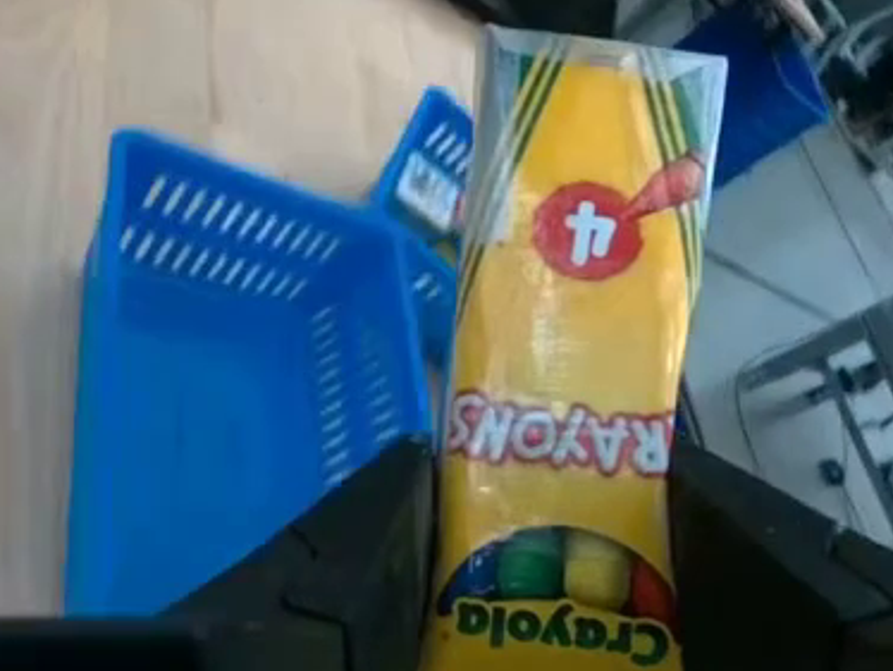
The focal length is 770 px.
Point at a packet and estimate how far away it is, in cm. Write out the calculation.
Position in the image: (555, 631)
Edges: (451, 368), (677, 388)
Size in pixels = √((677 - 451)² + (388 - 368)²) = 227 px
True size ≈ 2.7 cm
Depth = focal length · true size / size in pixels = 770 · 2.7 / 227 = 9.2 cm
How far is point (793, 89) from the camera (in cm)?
329.0
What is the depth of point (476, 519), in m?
0.091
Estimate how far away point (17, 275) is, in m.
0.252
